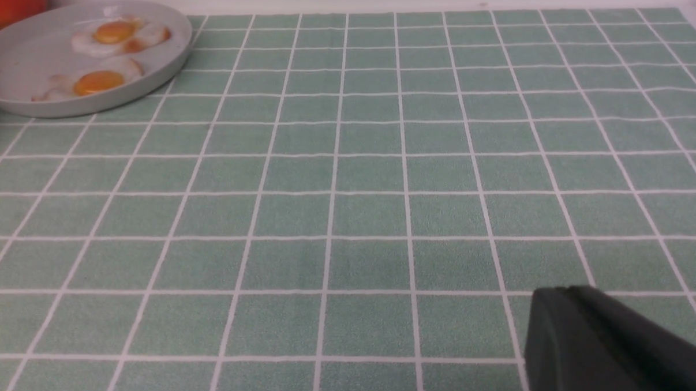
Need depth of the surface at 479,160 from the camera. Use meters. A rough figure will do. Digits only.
0.36
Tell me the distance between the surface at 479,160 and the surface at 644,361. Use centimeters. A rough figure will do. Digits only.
28
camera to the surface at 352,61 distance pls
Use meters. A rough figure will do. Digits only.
0.47
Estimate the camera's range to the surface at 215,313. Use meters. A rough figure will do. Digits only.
0.28
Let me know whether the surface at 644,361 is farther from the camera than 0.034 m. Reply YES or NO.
YES
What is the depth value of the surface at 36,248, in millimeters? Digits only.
315
